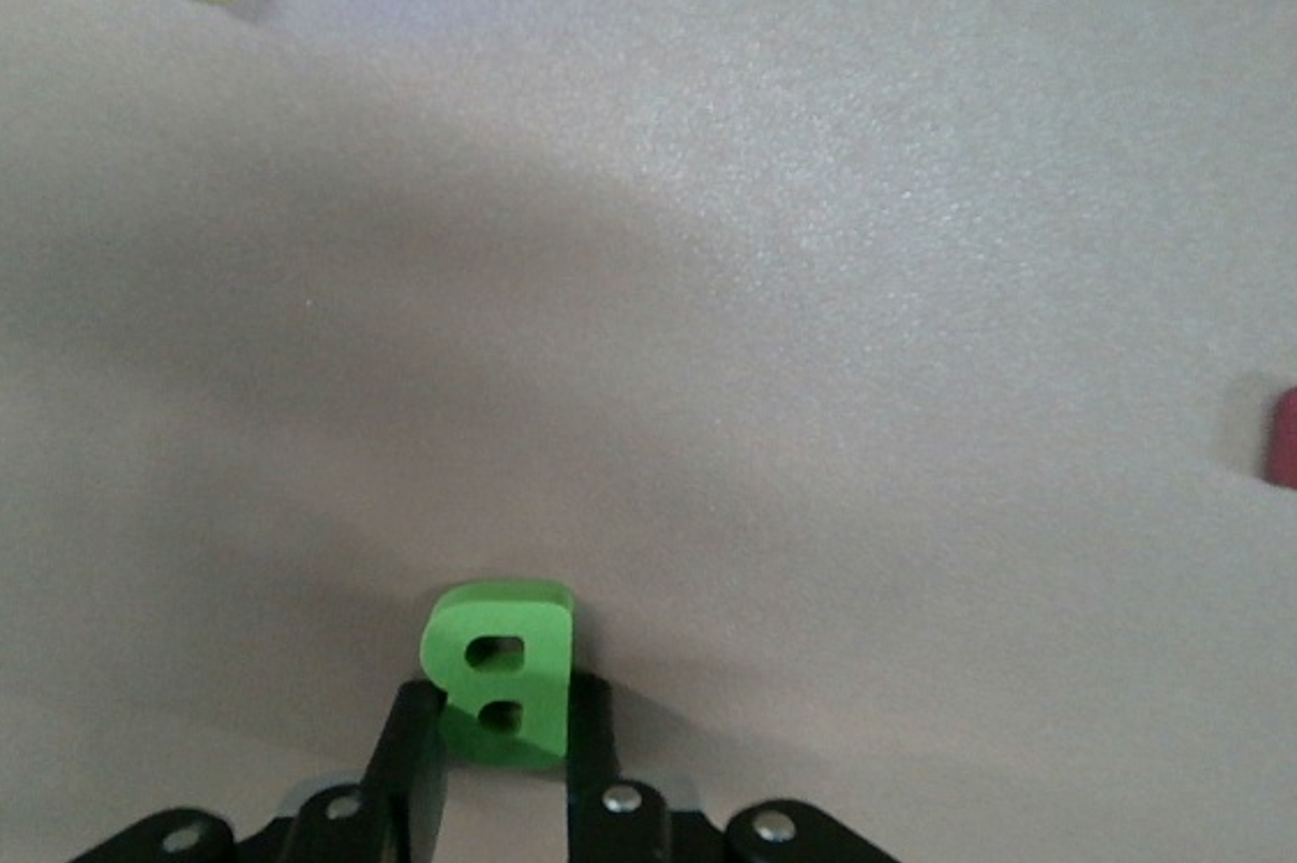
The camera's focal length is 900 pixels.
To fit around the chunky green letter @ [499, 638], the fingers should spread 2.3 centimetres.
